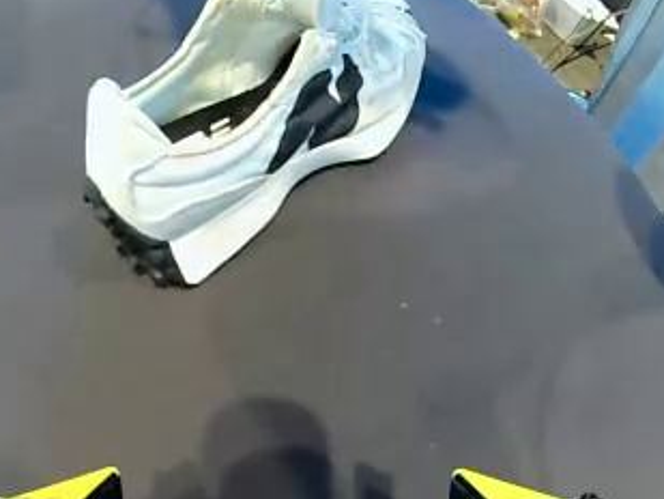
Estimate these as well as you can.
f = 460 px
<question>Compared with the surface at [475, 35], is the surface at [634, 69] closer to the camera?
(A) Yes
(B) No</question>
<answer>B</answer>
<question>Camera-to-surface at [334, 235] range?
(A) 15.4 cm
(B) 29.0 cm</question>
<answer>B</answer>
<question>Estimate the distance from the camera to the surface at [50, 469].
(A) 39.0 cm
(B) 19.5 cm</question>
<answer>B</answer>
